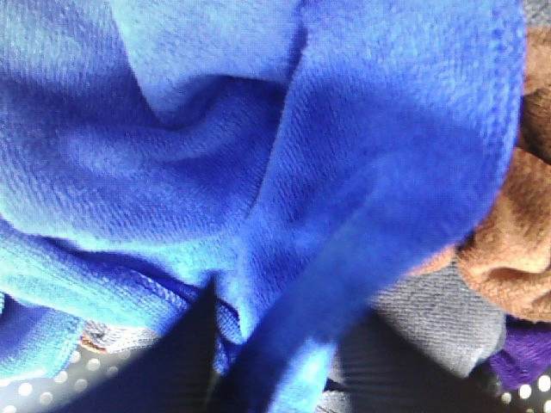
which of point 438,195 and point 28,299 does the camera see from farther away Point 28,299
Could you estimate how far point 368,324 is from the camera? Approximately 86 millimetres
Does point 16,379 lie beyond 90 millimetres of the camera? Yes
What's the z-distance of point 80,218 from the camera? Approximately 118 millimetres
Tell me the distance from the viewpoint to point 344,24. Approximately 103 millimetres
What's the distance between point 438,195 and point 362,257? Approximately 23 millimetres
